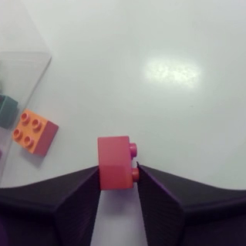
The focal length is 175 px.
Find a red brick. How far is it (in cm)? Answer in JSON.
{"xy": [114, 160], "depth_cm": 9.7}
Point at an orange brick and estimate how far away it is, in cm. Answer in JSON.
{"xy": [34, 131], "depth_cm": 13.6}
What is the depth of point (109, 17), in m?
0.187
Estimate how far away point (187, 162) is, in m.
0.123
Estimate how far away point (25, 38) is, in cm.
13.7
